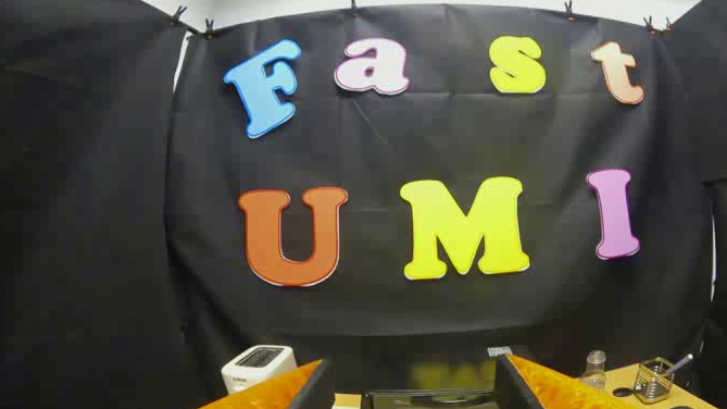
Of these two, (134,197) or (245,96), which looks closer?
(134,197)

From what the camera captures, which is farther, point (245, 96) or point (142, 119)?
point (245, 96)

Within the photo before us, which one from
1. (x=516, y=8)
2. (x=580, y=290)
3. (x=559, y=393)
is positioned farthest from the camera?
(x=516, y=8)

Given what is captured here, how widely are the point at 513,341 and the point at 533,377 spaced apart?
827mm

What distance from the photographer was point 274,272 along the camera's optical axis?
915 mm

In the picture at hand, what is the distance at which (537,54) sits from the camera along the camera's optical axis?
92.8 centimetres

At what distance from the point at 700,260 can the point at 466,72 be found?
3.398 ft

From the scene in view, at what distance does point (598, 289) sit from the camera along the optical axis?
769 millimetres

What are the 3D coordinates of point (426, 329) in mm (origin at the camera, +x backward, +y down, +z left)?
(-833, 365, -155)

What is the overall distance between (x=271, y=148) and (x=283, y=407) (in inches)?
37.80

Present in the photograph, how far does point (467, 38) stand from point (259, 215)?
887 mm

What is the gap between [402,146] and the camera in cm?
94.5

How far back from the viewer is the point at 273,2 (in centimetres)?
110.1

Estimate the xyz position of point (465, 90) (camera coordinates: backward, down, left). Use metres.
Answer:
(-0.947, -0.386, -0.292)

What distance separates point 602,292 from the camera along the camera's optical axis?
0.765 m

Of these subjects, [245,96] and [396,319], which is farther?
[245,96]

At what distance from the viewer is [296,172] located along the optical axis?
96.8 cm

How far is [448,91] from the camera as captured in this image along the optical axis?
953 mm

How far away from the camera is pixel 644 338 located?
2.331 feet

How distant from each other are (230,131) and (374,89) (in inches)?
18.18

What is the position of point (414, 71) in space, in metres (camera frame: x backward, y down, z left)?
(-0.974, -0.459, -0.142)

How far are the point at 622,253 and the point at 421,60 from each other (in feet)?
2.909

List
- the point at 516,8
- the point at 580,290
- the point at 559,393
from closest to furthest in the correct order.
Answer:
the point at 559,393
the point at 580,290
the point at 516,8
